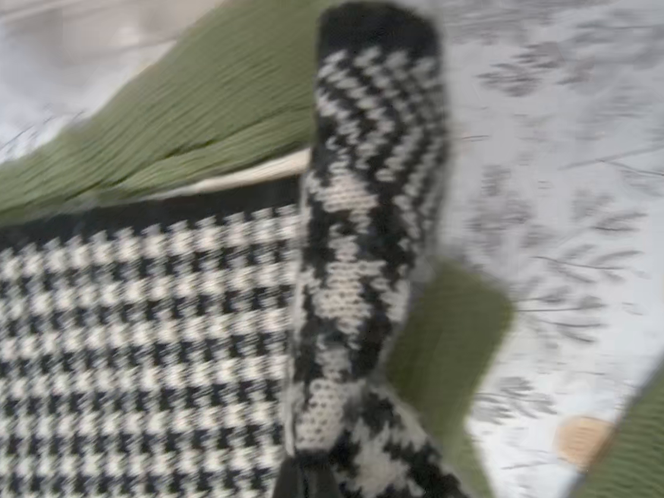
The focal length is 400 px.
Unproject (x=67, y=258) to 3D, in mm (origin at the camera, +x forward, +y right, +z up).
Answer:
(271, -189, -6)

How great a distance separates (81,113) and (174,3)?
0.107 m

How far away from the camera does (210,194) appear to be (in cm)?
25.6

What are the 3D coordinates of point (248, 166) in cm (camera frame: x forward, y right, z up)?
(25.5, -5.5, 5.0)

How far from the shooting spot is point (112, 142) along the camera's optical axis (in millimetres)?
269

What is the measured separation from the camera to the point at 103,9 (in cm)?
22.7

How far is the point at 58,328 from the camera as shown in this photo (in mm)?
270

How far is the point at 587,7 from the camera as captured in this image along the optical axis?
23.4cm

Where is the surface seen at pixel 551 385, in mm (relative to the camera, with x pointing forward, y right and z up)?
(234, 122, -72)

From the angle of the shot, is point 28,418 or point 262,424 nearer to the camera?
point 262,424

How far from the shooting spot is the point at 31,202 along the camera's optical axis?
0.279 metres

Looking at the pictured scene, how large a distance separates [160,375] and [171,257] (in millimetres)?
73

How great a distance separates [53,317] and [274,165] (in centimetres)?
18.8

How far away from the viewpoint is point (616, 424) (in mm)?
230

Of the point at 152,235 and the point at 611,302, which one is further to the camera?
the point at 152,235

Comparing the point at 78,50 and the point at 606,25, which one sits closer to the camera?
the point at 606,25

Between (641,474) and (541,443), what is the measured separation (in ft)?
0.154

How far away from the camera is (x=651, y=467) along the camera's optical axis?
0.222 m

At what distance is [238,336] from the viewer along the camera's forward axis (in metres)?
0.250

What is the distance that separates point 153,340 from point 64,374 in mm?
74

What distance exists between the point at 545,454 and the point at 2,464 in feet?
1.205
